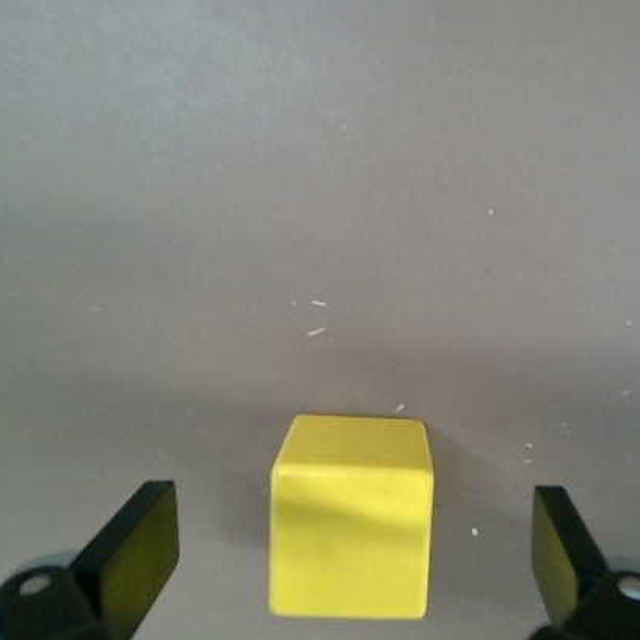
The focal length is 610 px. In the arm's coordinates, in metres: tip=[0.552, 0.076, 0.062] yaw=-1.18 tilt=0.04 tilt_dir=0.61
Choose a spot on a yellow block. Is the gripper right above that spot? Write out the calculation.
Yellow block: pixel (353, 477)
Spot straight below the gripper: (364, 474)
Offset right in the picture ≈ -0.004 m
Offset up in the picture ≈ -0.001 m
Picture right, in the arm's axes = (cos(yaw), sin(yaw)) = (cos(-1.18), sin(-1.18)) = (0.381, -0.925)
Picture up, in the arm's axes = (-sin(yaw), cos(yaw)) = (0.925, 0.381)
Move = offset right * picture right + offset up * picture up = -0.004 * (0.381, -0.925) + (-0.001) * (0.925, 0.381) = (-0.002, 0.003) m
Target = tip + move = (0.552, 0.076) + (-0.002, 0.003) = (0.550, 0.079) m
Distance to move = sqrt((-0.002)^2 + 0.003^2) = 0.004 m
Lined up (within 0.02 m)? 0.004 < 0.02, so yes
